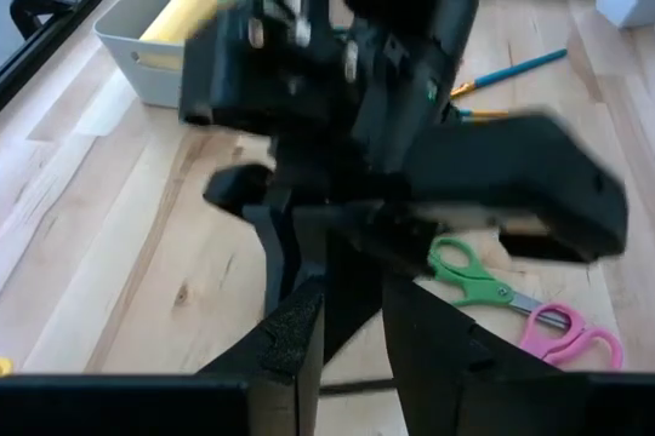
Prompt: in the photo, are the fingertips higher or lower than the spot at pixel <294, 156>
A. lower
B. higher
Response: A. lower

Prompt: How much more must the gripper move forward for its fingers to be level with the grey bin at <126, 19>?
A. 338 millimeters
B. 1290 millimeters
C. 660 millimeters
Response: A. 338 millimeters

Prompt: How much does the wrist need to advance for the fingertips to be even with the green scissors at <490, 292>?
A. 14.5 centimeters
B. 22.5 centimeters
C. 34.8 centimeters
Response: A. 14.5 centimeters

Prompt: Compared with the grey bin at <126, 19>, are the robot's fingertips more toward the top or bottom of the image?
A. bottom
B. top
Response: A. bottom

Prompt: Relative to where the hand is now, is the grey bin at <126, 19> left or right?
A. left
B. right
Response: A. left

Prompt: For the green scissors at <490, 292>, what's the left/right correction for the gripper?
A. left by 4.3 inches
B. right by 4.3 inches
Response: B. right by 4.3 inches

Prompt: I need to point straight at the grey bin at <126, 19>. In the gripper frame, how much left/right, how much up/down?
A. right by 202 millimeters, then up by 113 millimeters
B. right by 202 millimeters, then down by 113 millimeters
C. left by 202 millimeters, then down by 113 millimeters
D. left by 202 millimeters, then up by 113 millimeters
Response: D. left by 202 millimeters, then up by 113 millimeters

